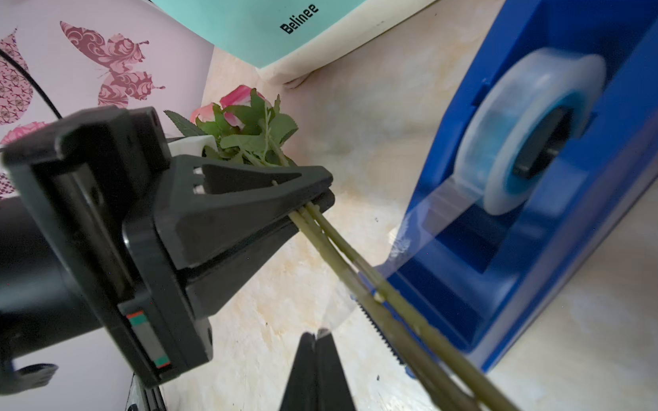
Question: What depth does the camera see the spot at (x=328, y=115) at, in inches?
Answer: 11 inches

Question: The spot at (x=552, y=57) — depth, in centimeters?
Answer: 8 centimeters

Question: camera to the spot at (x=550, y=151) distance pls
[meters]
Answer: 0.09 meters

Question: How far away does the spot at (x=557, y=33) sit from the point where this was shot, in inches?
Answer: 4 inches

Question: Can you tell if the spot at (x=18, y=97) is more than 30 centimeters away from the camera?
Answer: yes

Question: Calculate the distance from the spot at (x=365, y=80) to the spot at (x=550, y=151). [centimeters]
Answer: 19 centimeters

